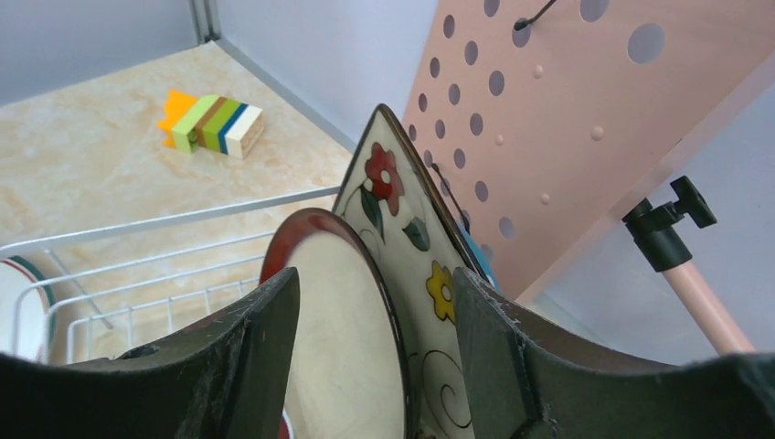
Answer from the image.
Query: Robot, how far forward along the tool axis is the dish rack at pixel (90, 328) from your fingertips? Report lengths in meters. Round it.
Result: Roughly 0.07 metres.
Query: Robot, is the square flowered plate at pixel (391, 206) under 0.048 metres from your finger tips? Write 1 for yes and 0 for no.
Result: 0
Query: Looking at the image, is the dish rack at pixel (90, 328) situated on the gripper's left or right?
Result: Left, that's it.
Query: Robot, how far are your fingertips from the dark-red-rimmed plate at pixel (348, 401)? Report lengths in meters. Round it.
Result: 0.13 metres, roughly.
